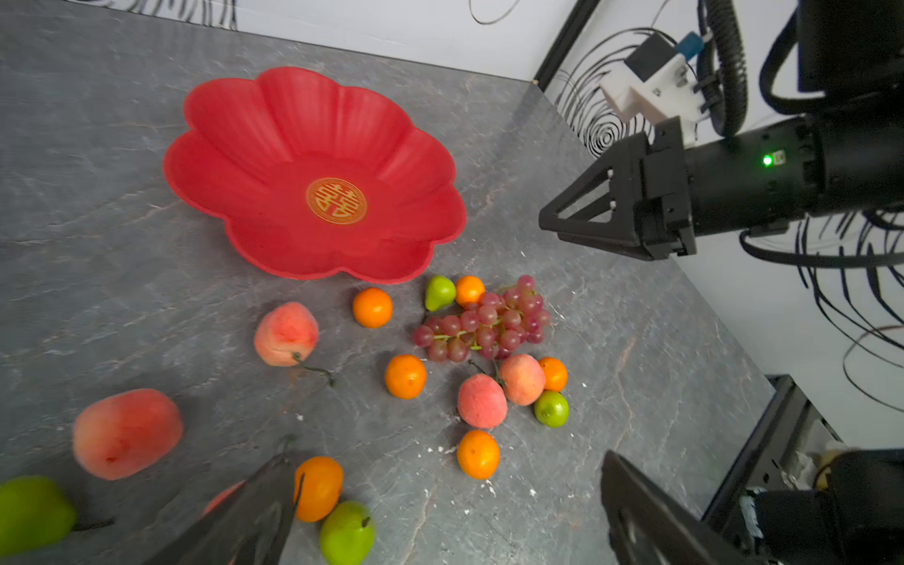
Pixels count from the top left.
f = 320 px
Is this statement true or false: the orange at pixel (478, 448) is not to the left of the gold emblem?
true

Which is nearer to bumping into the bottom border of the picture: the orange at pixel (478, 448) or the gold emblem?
the orange

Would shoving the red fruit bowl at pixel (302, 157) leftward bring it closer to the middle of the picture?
no

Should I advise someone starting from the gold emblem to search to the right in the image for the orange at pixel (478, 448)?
yes

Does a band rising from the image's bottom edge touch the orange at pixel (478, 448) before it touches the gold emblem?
yes

